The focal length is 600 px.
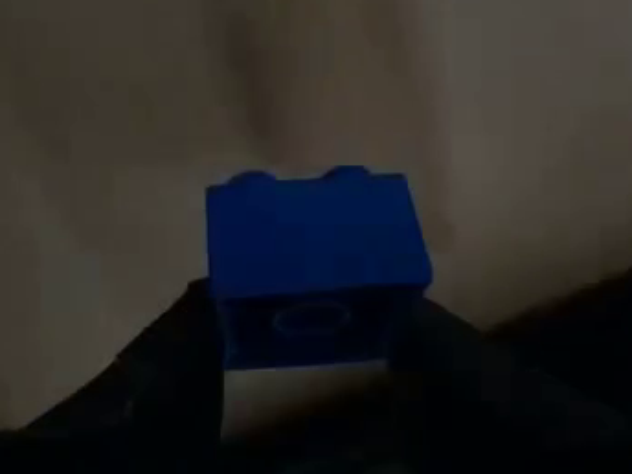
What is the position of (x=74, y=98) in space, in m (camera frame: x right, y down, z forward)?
(-0.050, -0.029, 0.118)

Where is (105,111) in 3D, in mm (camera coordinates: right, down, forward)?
(-45, -27, 121)

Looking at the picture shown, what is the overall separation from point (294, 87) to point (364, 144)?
0.92 inches

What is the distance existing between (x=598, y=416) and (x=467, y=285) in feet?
0.369

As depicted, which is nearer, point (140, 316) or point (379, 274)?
point (379, 274)

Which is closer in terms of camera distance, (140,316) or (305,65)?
(305,65)

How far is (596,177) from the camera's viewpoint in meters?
0.171

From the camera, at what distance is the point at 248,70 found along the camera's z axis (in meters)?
0.126

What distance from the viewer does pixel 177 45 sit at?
0.119 meters

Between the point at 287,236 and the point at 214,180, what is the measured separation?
0.171 ft

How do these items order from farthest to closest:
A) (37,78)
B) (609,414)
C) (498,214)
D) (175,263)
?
1. (498,214)
2. (175,263)
3. (37,78)
4. (609,414)

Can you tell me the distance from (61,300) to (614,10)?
0.150 metres

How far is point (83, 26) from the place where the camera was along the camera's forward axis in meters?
0.111

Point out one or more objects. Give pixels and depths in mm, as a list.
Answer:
- small blue brick [318, 265]: 88 mm

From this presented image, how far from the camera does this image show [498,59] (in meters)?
0.143

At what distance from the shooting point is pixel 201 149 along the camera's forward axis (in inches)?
5.20

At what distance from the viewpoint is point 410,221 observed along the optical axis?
0.092m

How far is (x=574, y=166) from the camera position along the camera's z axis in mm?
167
